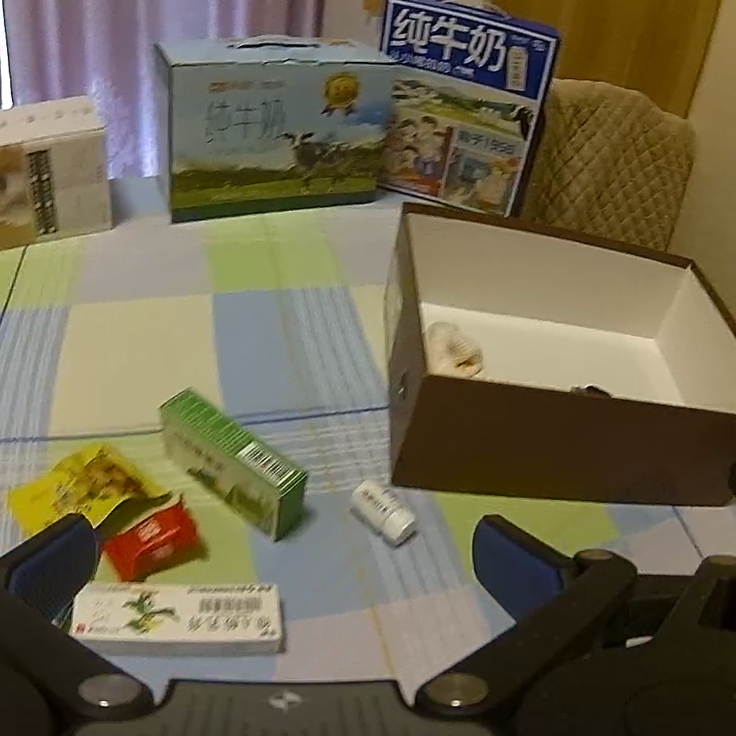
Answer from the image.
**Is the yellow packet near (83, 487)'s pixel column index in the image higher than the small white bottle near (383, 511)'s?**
no

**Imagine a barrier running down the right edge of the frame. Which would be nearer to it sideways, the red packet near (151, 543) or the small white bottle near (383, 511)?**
the small white bottle

